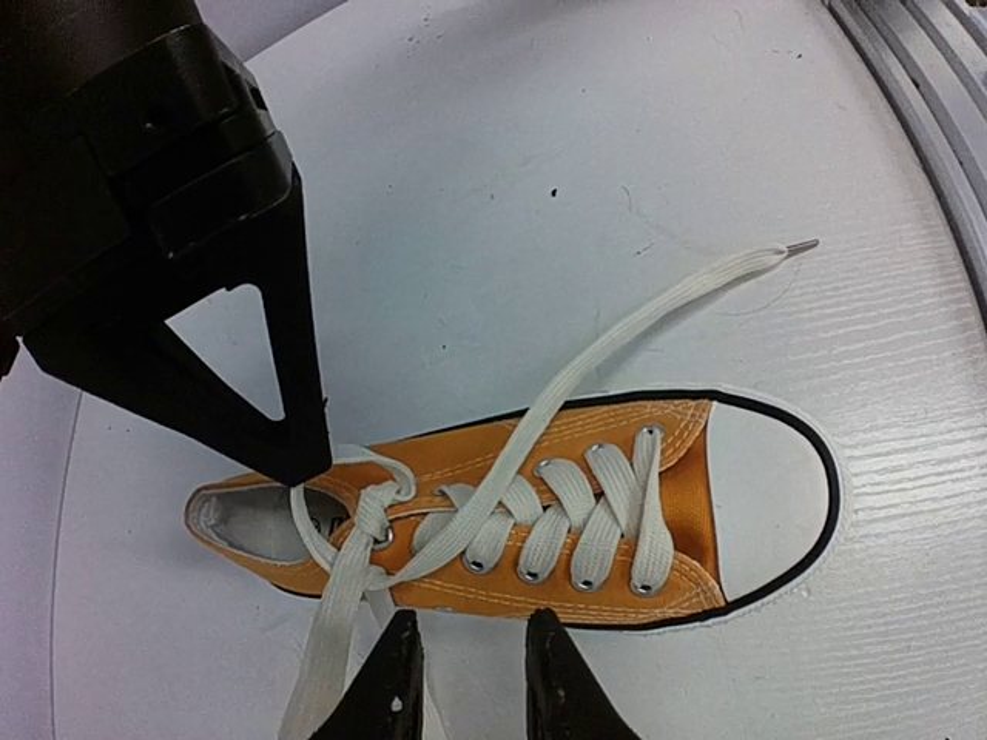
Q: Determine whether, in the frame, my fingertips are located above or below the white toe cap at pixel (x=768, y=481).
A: Below.
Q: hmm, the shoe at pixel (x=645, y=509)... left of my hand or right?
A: Right.
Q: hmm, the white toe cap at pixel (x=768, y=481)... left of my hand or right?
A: Right.
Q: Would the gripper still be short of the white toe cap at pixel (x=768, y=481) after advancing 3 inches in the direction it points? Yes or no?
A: No.
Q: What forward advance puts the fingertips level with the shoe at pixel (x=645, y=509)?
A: 45 millimetres.
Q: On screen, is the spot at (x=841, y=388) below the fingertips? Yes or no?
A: No.
